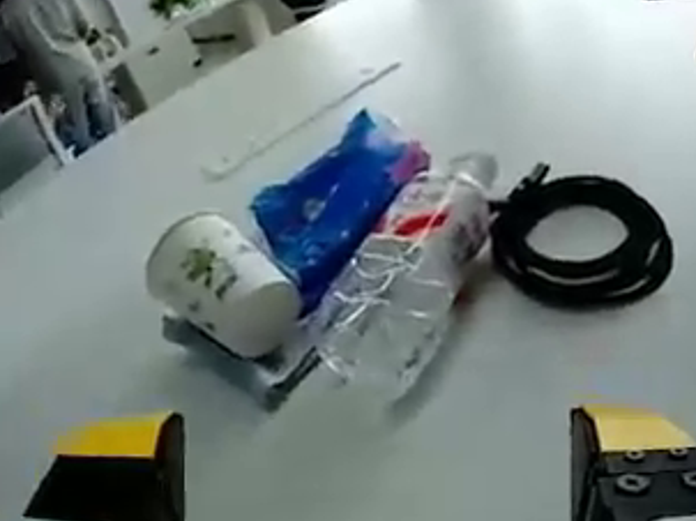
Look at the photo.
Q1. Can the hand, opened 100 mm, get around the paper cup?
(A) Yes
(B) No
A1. A

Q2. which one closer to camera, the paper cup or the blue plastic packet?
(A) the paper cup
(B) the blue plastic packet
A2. A

